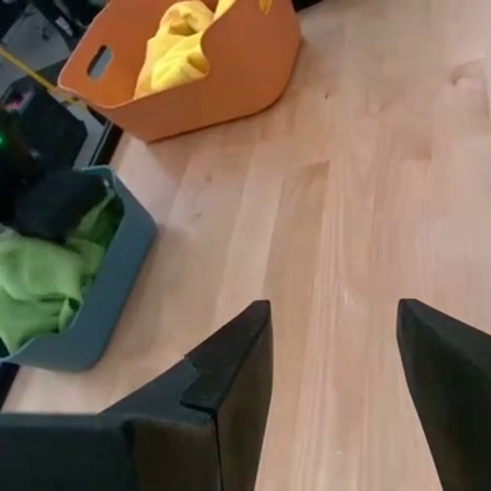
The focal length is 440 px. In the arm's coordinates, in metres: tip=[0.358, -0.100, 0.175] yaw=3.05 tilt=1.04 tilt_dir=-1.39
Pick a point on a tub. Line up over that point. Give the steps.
Tub: pixel (112, 293)
Where the gripper would land: (449, 461)
Gap right in the picture ≈ -0.285 m
Gap up in the picture ≈ 0.173 m
Picture right, in the arm's axes = (cos(yaw), sin(yaw)) = (cos(3.05), sin(3.05)) = (-0.996, 0.091)
Picture up, in the arm's axes = (-sin(yaw), cos(yaw)) = (-0.091, -0.996)
Move = gap right * picture right + gap up * picture up = -0.285 * (-0.996, 0.091) + 0.173 * (-0.091, -0.996) = (0.268, -0.198) m
New position = tip + move = (0.358, -0.100) + (0.268, -0.198) = (0.626, -0.298) m
Length of the move = sqrt(0.268^2 + (-0.198)^2) = 0.333 m
Lined up already (within 0.02 m)? 0.333 >= 0.02, so no
